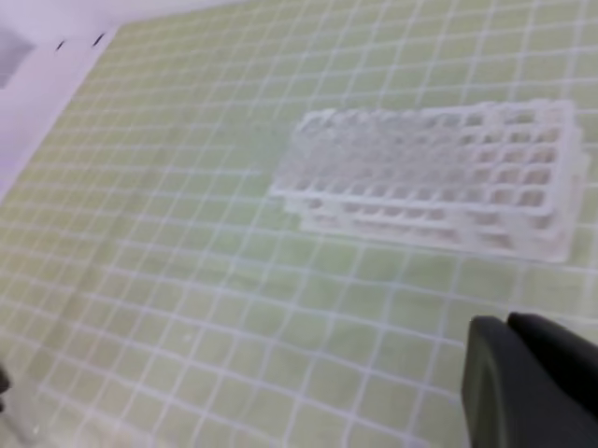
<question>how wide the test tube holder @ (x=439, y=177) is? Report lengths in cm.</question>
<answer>11.8 cm</answer>
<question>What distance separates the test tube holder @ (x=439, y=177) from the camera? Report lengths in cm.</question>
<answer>44.4 cm</answer>
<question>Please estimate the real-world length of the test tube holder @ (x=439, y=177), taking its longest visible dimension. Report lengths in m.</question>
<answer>0.257 m</answer>
